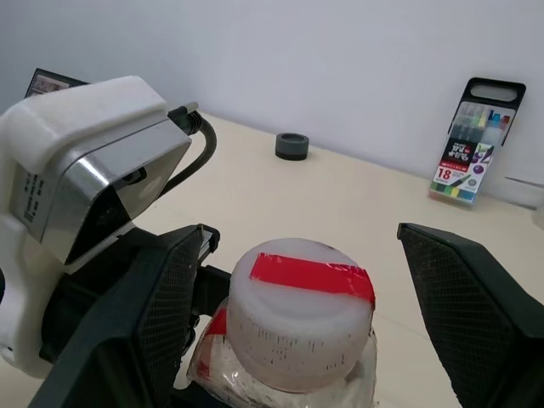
Q1. Guess how far the spot at pixel (326, 354) is from the lens. Measure in inches.
A1. 3.4 in

Q2. I want to know how far the spot at pixel (273, 255) is from the camera. Measure in inches.
A2. 3.8 in

Q3. Please estimate how far the spot at pixel (288, 376) lies from the white cap at (300, 314). Measure in inches.
A3. 0.8 in

